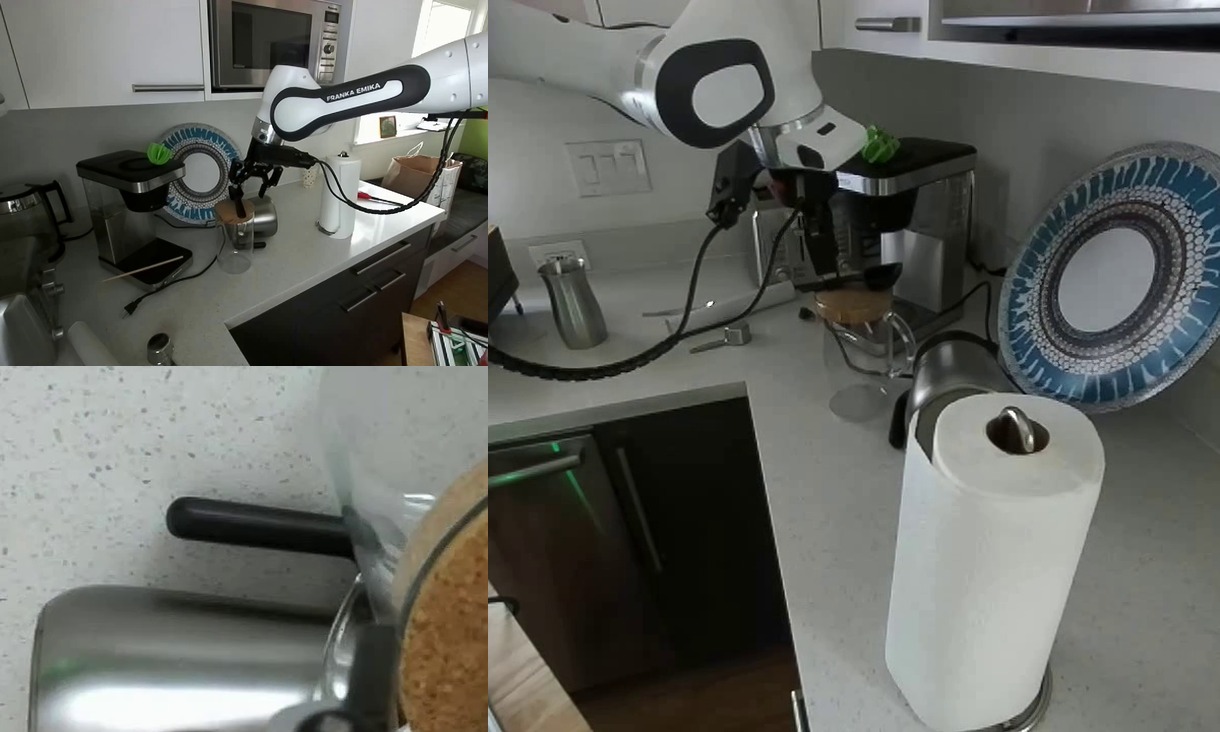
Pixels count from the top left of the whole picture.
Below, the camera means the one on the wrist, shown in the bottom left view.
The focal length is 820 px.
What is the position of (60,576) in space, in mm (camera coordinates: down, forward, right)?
(14, 428, -86)

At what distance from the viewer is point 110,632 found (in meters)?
0.348

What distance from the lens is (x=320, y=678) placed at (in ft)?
1.158

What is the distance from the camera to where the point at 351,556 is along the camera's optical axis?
16.11 inches

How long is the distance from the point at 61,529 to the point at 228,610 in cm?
9.4

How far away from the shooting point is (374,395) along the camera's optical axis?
376 mm

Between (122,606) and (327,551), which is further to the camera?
(327,551)

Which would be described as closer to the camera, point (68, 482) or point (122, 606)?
point (122, 606)

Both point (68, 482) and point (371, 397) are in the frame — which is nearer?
point (371, 397)

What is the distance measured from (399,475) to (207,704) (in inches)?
5.77

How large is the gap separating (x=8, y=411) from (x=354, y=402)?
15.0 cm

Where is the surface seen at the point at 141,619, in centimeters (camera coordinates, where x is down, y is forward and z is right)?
(3.0, 35.9, -4.1)

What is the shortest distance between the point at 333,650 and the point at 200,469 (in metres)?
0.114

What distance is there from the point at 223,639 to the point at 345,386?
0.126 m

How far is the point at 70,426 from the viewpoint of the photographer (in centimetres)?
39.1

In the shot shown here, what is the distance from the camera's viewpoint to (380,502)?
1.325 feet

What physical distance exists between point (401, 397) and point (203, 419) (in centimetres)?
9.1

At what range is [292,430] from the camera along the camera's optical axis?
15.54 inches

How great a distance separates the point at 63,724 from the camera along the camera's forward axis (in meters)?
0.319

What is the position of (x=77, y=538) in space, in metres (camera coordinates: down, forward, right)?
(-0.005, 0.418, -0.076)

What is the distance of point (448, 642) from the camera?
0.197 m
